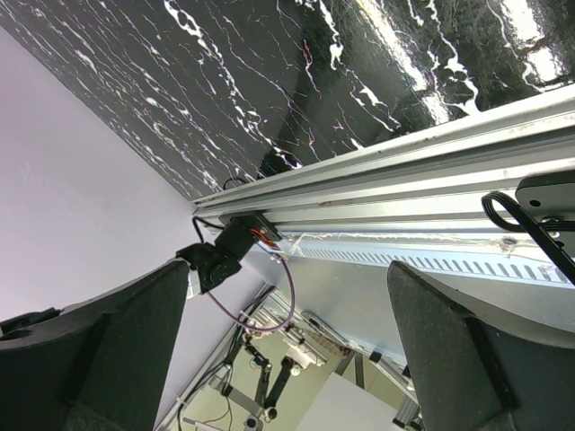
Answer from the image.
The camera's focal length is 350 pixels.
> By how much should the gripper move forward to bring its tips level with the aluminium rail at pixel x=431, y=180 (m)? Use a full sentence.
The approach depth from the fingertips to the aluminium rail at pixel x=431, y=180 is about 0.123 metres.
> What's the horizontal offset of the aluminium rail at pixel x=431, y=180 from the tool tip in this view (m)? Use a full sentence.
The off-center distance of the aluminium rail at pixel x=431, y=180 from the gripper centerline is 0.115 metres to the right.
